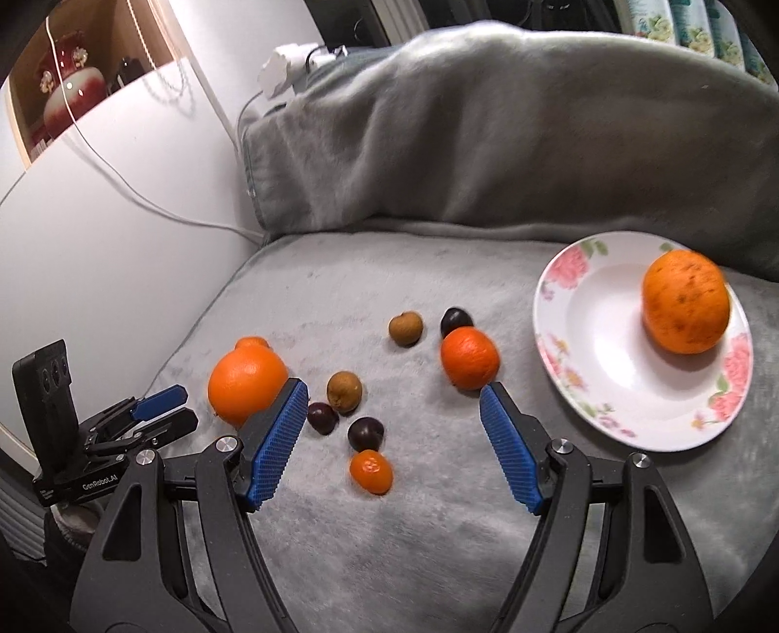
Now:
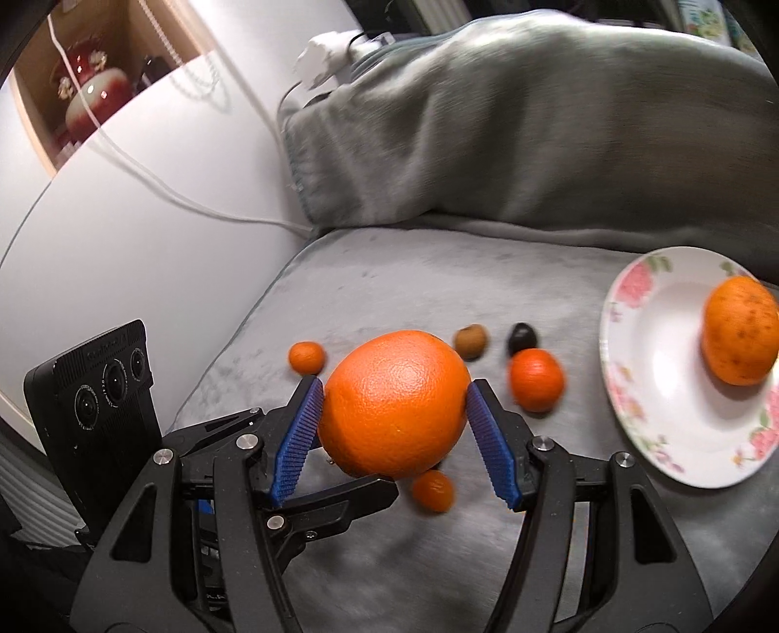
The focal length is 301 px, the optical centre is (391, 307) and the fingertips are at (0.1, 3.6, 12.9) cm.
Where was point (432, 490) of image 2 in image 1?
[367, 470]
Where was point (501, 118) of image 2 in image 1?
[440, 120]
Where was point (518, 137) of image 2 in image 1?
[456, 138]
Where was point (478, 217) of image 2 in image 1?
[419, 219]
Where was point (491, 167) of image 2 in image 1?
[431, 168]
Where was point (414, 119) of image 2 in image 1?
[361, 125]
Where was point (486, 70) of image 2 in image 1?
[426, 77]
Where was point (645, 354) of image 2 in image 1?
[581, 328]
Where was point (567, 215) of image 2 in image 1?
[504, 212]
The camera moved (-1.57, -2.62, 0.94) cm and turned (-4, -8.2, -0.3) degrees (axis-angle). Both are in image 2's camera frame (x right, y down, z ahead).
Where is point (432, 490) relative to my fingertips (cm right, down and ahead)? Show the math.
Match in image 1: (367, 470)
Lens distortion: too large to triangulate
Estimated depth ~ 15.4 cm
Right of the camera ~ 2.5 cm
Down from the camera ~ 10.9 cm
From the fingertips = (right, down, depth) - fingertips = (2.5, 10.9, 15.4) - (0.1, 3.6, 12.9) = (2.4, 7.3, 2.5) cm
Is that point where the fingertips would close? no
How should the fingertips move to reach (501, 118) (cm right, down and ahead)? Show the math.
Match in image 1: (440, 120)
Lens distortion: too large to triangulate
Estimated depth ~ 20.2 cm
Right of the camera ~ 9.2 cm
Down from the camera ~ -15.8 cm
From the fingertips = (right, down, depth) - fingertips = (9.2, -15.8, 20.2) - (0.1, 3.6, 12.9) = (9.1, -19.4, 7.3) cm
Is that point where the fingertips would close? no
